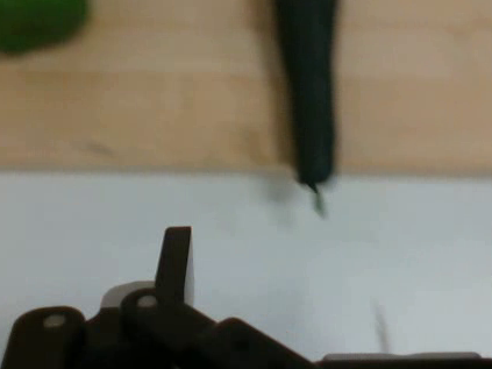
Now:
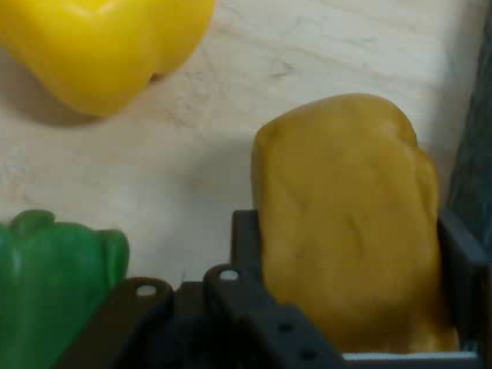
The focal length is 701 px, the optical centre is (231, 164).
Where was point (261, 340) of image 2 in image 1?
on the gripper
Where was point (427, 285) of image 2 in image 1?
out of view
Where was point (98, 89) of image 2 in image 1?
out of view
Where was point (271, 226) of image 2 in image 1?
out of view
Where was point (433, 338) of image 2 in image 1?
out of view
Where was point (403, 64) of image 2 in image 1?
out of view
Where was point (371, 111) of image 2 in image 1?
out of view
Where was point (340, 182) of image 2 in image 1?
out of view
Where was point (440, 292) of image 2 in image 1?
out of view
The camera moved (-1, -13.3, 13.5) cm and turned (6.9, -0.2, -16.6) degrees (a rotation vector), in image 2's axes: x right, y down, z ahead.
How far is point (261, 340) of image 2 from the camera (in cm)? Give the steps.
Same point in image 1: it moves with the camera, so can't triangulate
Depth by eye ≈ 11.4 cm
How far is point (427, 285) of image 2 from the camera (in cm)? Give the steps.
Same point in image 1: out of view, so can't triangulate
Depth by eye ≈ 16.5 cm
